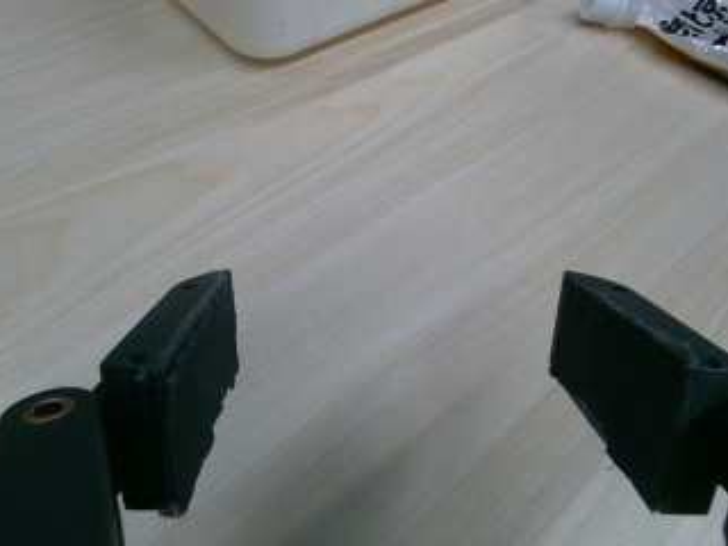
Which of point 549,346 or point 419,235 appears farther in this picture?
point 419,235

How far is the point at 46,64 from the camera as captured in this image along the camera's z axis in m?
0.217

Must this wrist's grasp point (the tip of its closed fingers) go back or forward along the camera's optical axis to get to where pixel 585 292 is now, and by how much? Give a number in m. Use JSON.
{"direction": "back", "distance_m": 0.022}

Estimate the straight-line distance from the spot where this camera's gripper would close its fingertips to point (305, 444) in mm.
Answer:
52

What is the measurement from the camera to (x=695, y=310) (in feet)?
0.569

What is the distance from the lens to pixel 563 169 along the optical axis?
20.8 centimetres

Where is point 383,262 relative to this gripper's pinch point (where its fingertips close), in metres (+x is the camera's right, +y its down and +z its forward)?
(0.000, -0.011, 0.060)

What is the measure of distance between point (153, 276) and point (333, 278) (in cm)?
6.0

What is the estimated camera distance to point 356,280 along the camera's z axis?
0.551 feet

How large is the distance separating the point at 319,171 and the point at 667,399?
0.149 m

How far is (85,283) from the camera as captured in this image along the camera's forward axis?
0.158m

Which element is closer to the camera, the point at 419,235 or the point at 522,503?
the point at 522,503

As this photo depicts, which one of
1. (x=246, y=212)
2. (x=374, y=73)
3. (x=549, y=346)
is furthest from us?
(x=374, y=73)

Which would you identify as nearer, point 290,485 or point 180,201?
point 290,485

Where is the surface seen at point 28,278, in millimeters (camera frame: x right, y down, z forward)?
(-109, 2, 157)

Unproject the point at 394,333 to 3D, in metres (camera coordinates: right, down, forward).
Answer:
(0.010, 0.019, 0.158)

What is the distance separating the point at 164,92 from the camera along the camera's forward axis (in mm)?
214

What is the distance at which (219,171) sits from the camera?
190 mm

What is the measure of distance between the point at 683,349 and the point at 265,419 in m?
0.105

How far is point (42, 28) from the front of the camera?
0.759 feet

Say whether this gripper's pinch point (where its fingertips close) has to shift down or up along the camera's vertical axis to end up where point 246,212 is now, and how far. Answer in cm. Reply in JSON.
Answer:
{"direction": "up", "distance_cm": 3.0}

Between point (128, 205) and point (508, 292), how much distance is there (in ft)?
0.456

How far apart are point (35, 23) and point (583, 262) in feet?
0.888

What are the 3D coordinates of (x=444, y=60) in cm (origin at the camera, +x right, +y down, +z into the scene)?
(4.0, -10.5, 24.4)

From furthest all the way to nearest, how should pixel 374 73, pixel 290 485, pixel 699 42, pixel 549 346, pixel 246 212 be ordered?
pixel 699 42 > pixel 374 73 > pixel 246 212 > pixel 549 346 > pixel 290 485

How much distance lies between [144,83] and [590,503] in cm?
23.1

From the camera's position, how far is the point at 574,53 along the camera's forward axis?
0.847 ft
